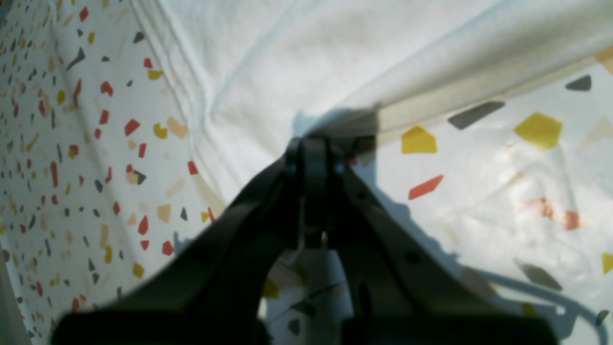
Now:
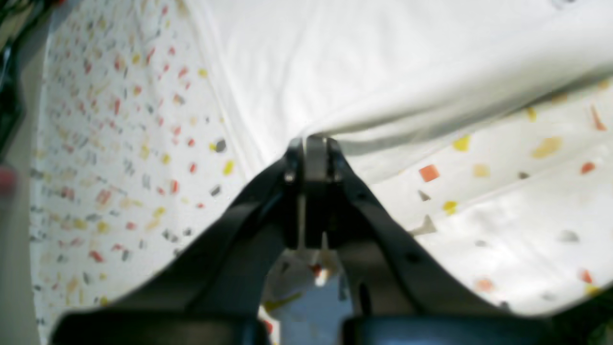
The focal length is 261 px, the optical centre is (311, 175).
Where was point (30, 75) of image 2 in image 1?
out of view
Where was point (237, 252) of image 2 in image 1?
on the gripper
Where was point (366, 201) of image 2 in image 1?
on the gripper
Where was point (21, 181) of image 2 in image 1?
out of view
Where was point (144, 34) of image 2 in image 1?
out of view
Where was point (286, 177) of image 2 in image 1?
on the gripper
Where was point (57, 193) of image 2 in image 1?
out of view
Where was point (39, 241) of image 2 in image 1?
out of view
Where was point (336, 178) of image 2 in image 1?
on the gripper
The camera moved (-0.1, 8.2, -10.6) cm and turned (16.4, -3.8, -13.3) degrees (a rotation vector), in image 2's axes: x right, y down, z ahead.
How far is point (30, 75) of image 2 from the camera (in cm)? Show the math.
In image 1: out of view, so can't triangulate
Depth by eye ≈ 42.7 cm
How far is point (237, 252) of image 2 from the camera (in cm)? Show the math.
In image 1: it moves with the camera, so can't triangulate
Depth by eye ≈ 6.8 cm
